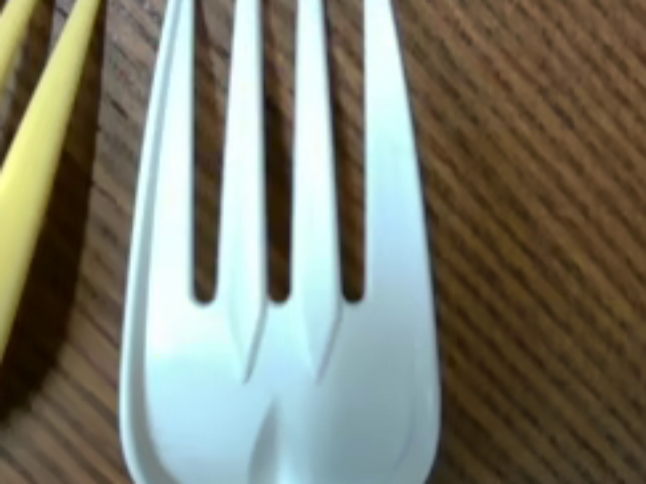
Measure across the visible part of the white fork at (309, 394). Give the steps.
Real size ~ 3.2 cm
Edges: (120, 394), (437, 394)
Apparent size = 437 - 120 = 317 px
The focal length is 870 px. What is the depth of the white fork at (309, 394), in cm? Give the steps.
Depth = focal length * real size / apparent size = 870 * 3.2 / 317 = 8.8 cm
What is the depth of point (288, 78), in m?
0.09
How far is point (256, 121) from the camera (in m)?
0.08
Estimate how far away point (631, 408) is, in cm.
9.3
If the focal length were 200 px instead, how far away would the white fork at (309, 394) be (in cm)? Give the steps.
Depth = focal length * real size / apparent size = 200 * 3.2 / 317 = 2.0 cm
